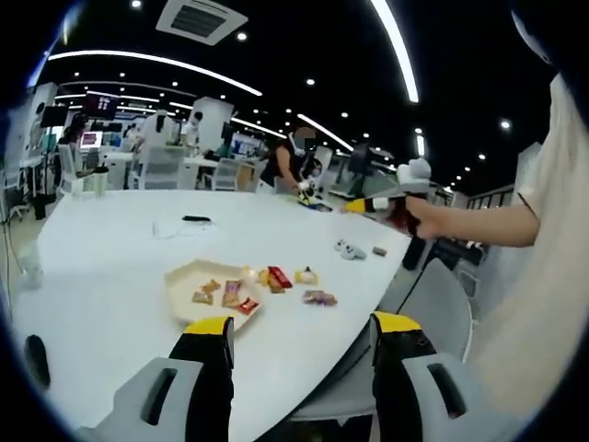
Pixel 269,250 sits 66.2 cm from the camera.
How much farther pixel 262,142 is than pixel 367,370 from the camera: 498.1 cm.
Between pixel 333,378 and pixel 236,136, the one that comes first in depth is pixel 333,378.
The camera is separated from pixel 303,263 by 64.2 cm.
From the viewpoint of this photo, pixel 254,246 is 66.0 cm away.
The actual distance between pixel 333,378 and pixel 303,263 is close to 41.0 cm.
